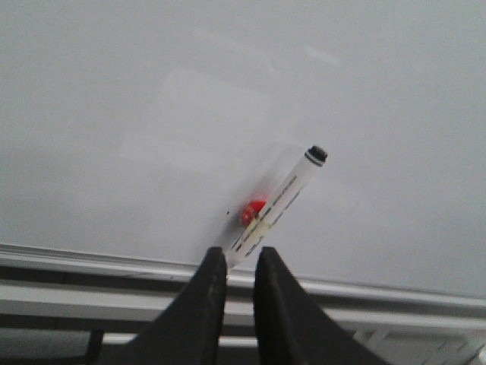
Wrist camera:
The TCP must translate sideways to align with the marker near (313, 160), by 4.9 cm right.
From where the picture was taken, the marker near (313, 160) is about 25.2 cm away.
